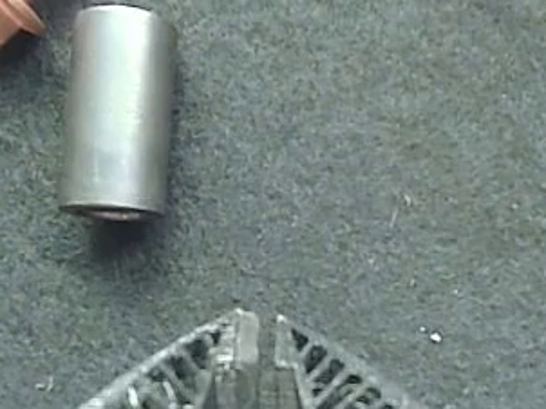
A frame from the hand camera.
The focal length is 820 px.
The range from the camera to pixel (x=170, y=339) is 5.9 inches.
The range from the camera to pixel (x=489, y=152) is 5.6 inches.
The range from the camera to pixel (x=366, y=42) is 5.9 inches.
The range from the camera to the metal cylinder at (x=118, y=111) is 5.6 inches.
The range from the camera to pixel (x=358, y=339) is 5.6 inches.
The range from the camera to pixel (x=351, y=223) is 5.7 inches.
